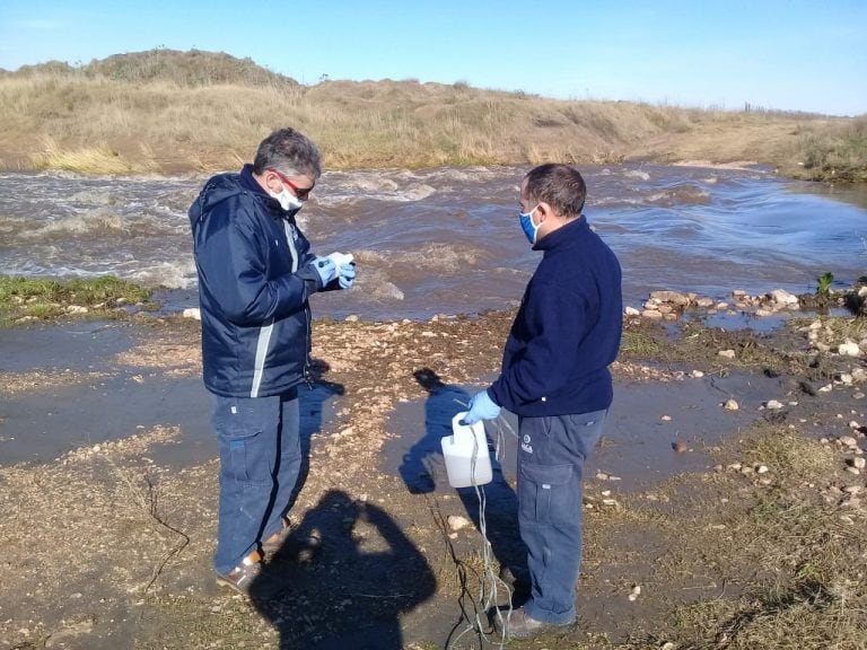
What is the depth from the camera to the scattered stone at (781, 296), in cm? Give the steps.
Opposite edges: (767, 294), (798, 299)
Physical size parallel to the image plane ≈ 36.8 cm
Size in pixels = √((798 − 767)² + (299 − 294)²) = 31 px
Focal length ≈ 730 px
Depth = focal length × physical size ÷ size in pixels = 730 × 36.8 ÷ 31 = 866.6 cm
